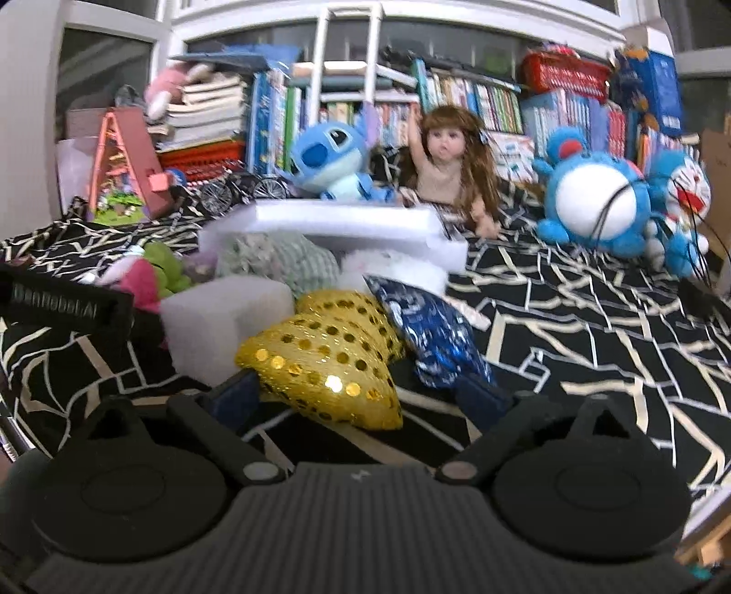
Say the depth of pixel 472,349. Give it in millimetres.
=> about 177 mm
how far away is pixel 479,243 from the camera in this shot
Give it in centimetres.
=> about 48.5 cm
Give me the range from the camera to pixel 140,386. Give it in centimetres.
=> about 17.4 cm
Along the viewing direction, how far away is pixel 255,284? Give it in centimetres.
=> about 19.0 cm
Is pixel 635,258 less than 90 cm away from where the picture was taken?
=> yes
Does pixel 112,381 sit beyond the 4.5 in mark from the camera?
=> yes
